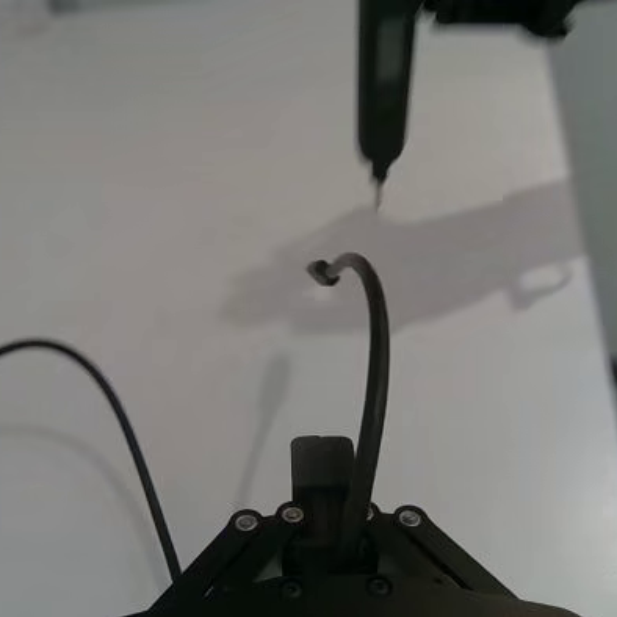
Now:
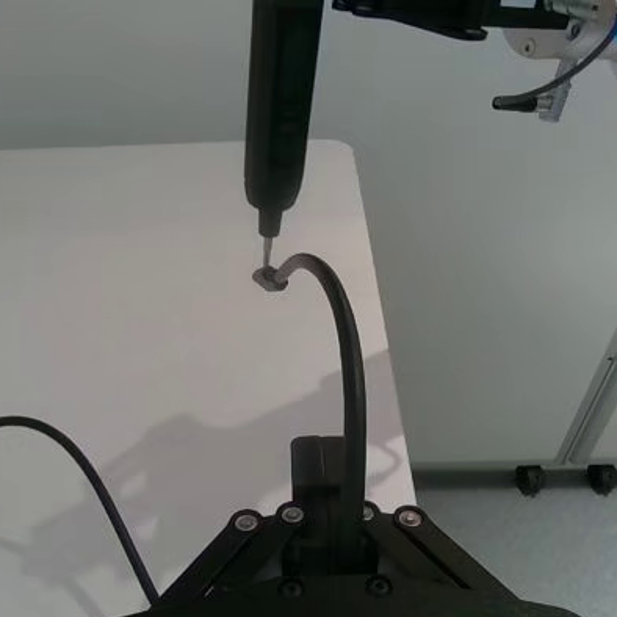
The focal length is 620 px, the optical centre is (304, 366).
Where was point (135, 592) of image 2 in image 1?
hidden
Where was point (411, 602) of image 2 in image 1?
on the gripper
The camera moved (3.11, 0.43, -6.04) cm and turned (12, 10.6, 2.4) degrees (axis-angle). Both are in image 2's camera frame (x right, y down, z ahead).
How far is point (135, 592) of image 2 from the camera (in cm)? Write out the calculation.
Match in image 1: hidden, so can't triangulate
Depth ≈ 31.0 cm
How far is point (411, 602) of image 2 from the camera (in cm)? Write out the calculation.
Match in image 1: it moves with the camera, so can't triangulate
Depth ≈ 11.5 cm
